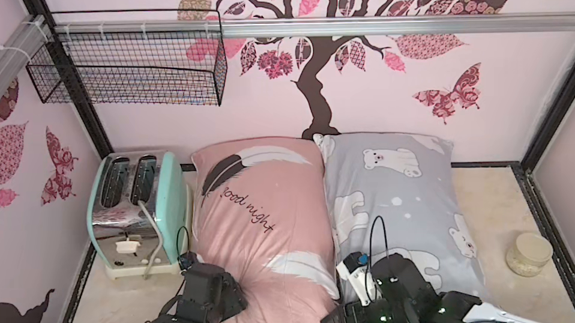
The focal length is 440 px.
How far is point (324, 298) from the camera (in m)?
0.821
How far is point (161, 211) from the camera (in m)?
0.913
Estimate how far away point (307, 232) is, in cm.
91.5
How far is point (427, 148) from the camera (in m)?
1.107
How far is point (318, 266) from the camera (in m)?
0.864
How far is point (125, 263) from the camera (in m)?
0.969
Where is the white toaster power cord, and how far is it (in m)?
(155, 254), 0.940 m
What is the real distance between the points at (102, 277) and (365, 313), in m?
0.630
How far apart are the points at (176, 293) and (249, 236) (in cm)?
23.0
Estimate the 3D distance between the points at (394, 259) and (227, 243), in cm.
38.9
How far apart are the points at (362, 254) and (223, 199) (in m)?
0.370
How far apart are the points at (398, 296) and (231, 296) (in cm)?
32.4
